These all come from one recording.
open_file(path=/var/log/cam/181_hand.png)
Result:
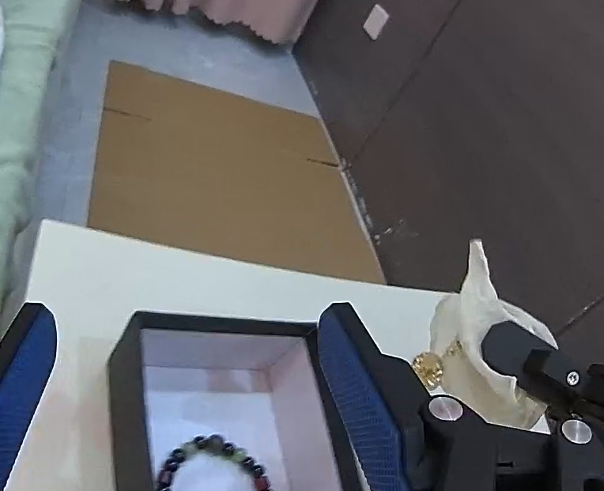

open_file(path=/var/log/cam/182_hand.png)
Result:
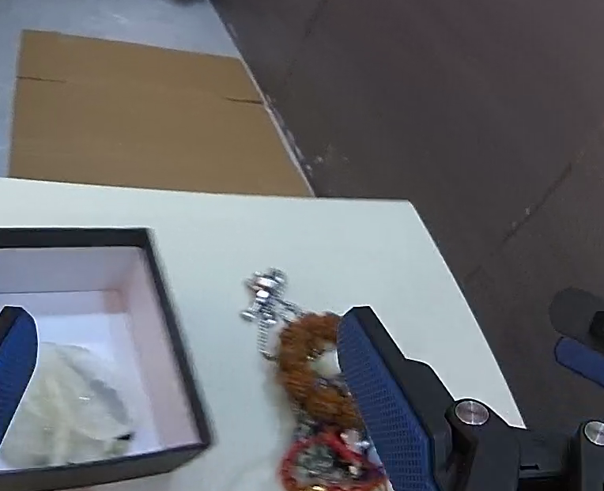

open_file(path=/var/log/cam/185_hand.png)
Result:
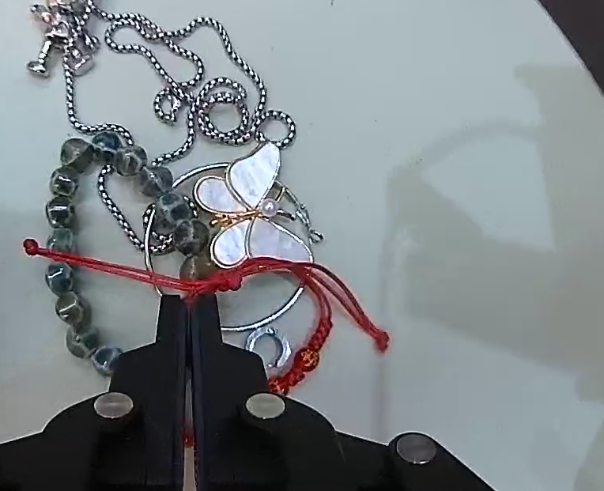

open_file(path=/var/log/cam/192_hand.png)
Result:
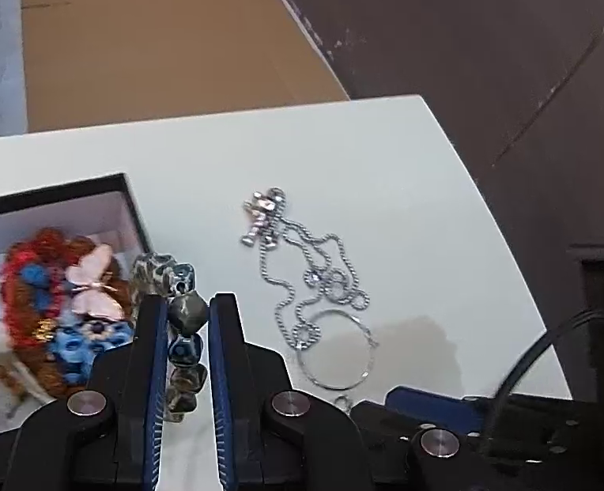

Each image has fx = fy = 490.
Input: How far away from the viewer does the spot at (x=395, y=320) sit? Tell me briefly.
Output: Roughly 32 cm.
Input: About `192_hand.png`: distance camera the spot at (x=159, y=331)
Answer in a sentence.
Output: The depth is 10 cm.
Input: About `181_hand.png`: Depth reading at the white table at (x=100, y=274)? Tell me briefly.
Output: About 28 cm.
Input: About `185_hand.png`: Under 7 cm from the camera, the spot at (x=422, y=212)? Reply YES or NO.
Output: NO
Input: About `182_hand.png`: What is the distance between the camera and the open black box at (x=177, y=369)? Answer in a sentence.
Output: I'd estimate 21 cm.
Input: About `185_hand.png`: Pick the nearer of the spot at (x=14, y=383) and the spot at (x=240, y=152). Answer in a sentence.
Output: That would be the spot at (x=14, y=383).
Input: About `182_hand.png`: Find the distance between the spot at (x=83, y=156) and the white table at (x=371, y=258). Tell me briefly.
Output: 73 cm or so.
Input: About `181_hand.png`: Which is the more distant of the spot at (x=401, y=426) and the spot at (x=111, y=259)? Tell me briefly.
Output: Farther: the spot at (x=111, y=259)
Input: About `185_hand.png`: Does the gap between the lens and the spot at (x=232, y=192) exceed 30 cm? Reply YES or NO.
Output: NO
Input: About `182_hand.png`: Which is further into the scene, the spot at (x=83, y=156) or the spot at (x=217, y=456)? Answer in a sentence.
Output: That's the spot at (x=83, y=156).
